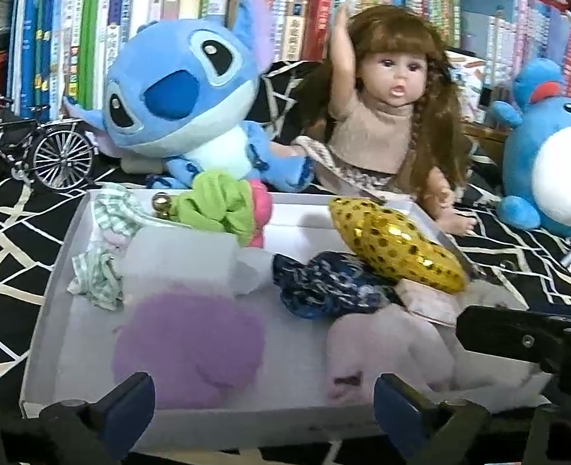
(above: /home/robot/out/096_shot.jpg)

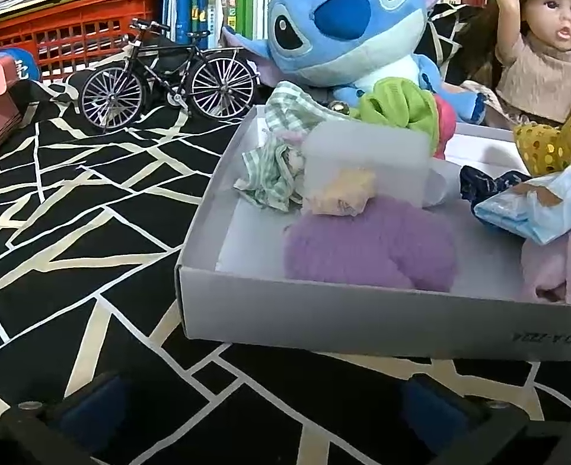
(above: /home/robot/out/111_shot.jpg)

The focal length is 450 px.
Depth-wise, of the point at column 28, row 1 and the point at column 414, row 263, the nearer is the point at column 414, row 263.
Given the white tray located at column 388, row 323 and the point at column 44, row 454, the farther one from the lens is the white tray located at column 388, row 323.
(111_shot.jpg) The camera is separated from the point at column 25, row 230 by twenty-four centimetres.
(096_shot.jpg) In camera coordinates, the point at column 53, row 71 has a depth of forty centimetres.
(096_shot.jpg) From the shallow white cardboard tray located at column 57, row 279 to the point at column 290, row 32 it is forty centimetres.
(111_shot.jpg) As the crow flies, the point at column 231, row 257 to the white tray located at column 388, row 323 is nine centimetres.
